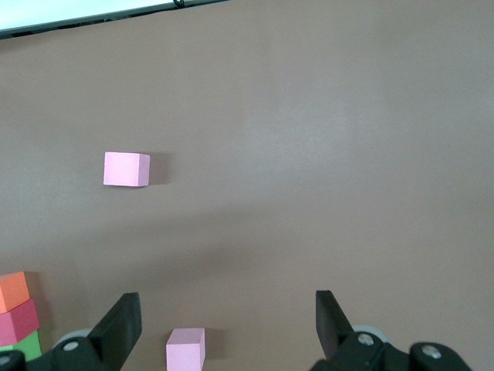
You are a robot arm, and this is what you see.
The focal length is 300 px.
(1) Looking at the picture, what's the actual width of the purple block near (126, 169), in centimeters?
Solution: My estimate is 7.6cm.
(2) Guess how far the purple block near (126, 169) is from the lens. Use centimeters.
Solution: Looks like 52.9cm.
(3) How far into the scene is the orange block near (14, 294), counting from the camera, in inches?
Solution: Somewhere near 22.3in.
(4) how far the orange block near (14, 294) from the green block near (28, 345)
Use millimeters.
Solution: ~114mm
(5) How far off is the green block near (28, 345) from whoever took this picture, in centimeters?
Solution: Around 59.0cm.
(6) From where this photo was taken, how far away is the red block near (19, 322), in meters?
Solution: Close to 0.560m.
